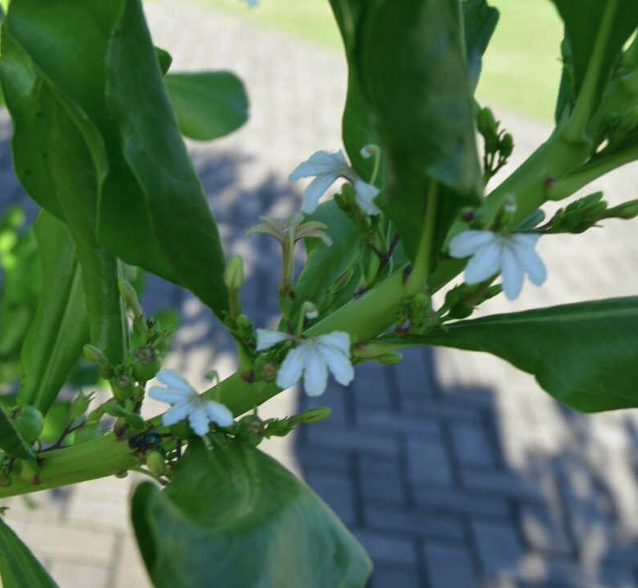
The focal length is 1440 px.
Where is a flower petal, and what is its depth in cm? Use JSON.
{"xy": [321, 165], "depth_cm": 32.4}
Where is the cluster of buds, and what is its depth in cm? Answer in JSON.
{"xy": [493, 143], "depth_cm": 32.0}
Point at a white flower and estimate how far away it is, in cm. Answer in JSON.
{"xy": [311, 360], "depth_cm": 29.7}
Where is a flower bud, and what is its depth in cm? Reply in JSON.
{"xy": [130, 297], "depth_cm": 33.9}
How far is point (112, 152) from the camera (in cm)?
31.2
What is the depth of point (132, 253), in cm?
31.5
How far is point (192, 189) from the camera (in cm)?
30.7
